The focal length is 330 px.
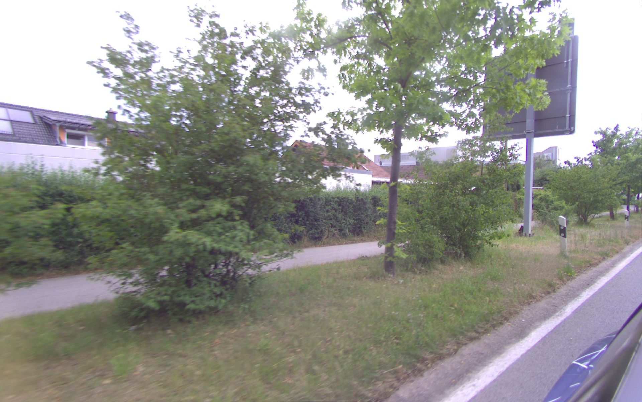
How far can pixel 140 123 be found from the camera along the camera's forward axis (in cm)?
397

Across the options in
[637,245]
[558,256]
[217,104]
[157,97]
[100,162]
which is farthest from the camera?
[637,245]

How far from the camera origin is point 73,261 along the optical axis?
274 inches

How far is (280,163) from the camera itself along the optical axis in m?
3.91

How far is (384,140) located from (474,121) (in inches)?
67.0

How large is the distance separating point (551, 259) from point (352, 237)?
678 centimetres

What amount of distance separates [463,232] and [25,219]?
7.65m

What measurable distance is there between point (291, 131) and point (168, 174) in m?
1.37

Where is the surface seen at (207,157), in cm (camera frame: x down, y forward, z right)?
(-44, 379, -125)

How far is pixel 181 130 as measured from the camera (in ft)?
11.8

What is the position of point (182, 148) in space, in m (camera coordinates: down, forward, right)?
(-0.49, 3.51, -1.42)

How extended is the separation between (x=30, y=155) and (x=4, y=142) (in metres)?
0.46

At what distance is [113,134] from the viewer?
400 centimetres

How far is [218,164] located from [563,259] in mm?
7355

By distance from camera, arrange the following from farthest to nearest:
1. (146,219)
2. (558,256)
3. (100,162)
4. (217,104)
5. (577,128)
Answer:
(577,128) > (558,256) > (100,162) > (217,104) > (146,219)

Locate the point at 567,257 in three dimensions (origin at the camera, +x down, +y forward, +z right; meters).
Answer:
(1.23, 7.08, 5.36)

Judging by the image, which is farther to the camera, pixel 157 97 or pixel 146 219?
pixel 146 219

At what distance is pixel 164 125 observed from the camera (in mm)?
3479

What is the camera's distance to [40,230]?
2705mm

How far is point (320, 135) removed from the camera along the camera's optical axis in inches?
147

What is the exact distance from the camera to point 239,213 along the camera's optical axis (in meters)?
4.06

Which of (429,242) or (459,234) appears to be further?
(459,234)

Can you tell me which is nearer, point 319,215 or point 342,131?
point 342,131
